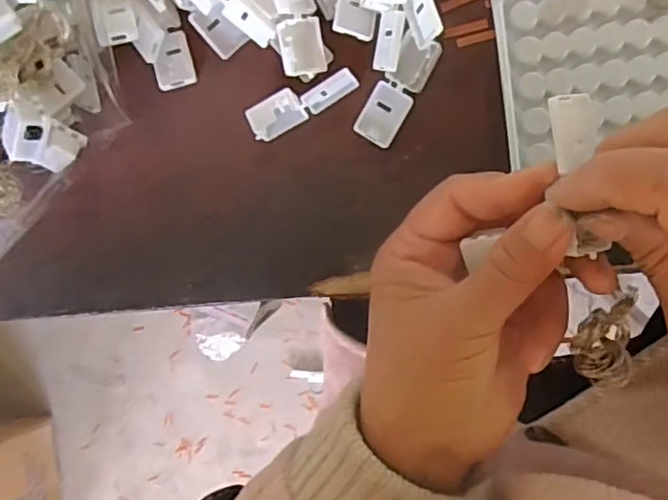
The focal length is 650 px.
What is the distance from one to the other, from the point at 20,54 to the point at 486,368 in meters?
0.240

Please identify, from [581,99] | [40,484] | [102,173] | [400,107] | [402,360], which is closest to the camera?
[581,99]

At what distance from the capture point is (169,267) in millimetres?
355

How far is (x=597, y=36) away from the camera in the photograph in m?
0.276

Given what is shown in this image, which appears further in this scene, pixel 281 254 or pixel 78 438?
pixel 78 438

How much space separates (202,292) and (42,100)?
4.68 inches

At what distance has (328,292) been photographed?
12.99 inches

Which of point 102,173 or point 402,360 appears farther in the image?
point 102,173

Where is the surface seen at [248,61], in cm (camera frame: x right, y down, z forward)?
(-4.3, -9.6, 33.1)

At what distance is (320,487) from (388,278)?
9.1 cm

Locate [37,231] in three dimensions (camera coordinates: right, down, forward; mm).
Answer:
(-163, -10, 367)

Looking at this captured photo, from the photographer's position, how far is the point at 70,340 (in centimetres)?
117.9

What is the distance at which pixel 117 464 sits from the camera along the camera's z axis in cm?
114.5

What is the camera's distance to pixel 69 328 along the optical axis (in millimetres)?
1178

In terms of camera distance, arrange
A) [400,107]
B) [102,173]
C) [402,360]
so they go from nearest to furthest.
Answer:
[402,360] → [400,107] → [102,173]

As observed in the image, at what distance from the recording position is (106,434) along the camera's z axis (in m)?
1.171

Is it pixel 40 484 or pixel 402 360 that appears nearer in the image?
pixel 402 360

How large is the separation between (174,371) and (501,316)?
99.6 centimetres

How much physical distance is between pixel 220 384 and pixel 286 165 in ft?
2.802

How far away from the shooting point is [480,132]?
0.313m

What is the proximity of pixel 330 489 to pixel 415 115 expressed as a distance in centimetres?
17.6

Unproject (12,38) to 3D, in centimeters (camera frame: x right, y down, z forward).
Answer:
(-14.0, -9.3, 29.0)

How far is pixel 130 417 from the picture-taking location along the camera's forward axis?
1.163 m
